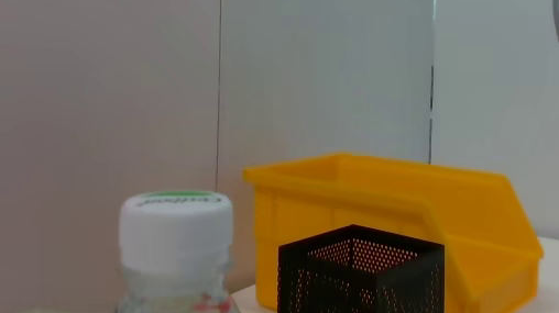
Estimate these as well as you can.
Question: the cap how wide
Use millimetres. Number only.
Answer: 32

Question: How far is the cap seen at 177,232 from the yellow bin seen at 468,211? Use millimetres. Number only.
Answer: 440

Question: how far away is the yellow bin from the camera in this shot
Use millimetres. Number only.
Answer: 592

